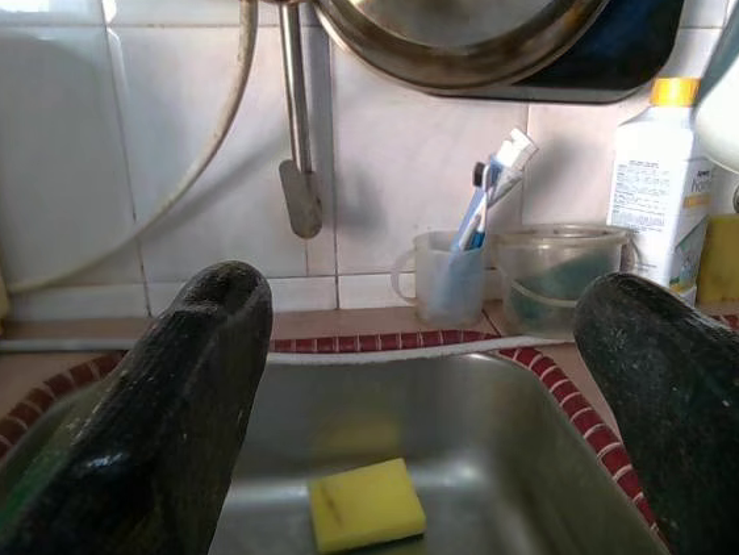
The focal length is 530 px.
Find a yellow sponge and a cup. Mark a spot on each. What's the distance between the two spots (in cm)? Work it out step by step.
Yellow sponge: at (366, 505), depth: about 46.9 cm
Cup: at (447, 297), depth: about 49.7 cm
Offset in the image plane: about 19.7 cm
Depth offset = 49.7 - 46.9 = 2.8 cm
Straight-line distance = sqrt(offset in the image plane^2 + depth offset^2) = sqrt(19.7^2 + 2.8^2) = 19.9 cm
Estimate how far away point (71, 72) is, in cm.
46.5
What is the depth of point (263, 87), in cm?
48.3
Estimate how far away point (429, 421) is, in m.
0.501
